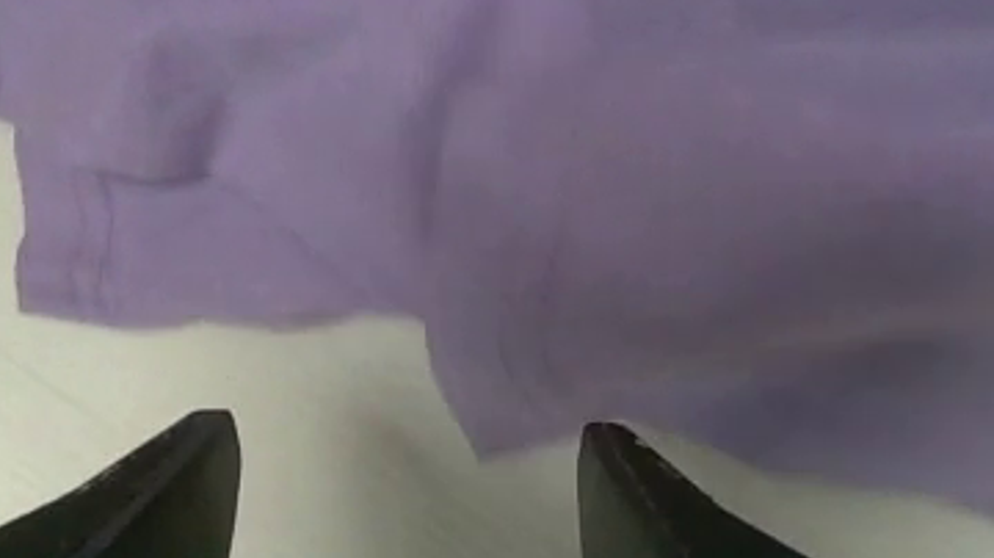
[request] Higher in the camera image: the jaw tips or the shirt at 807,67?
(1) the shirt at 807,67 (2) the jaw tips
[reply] 1
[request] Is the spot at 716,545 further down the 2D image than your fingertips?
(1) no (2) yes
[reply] 2
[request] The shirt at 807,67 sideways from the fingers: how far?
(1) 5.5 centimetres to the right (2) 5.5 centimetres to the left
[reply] 1
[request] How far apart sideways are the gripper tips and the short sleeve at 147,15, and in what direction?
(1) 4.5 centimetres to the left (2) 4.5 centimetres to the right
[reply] 1
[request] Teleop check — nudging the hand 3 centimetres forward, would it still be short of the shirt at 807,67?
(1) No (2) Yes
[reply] 2
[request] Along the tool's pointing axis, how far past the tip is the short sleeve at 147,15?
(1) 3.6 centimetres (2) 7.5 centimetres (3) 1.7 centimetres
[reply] 2
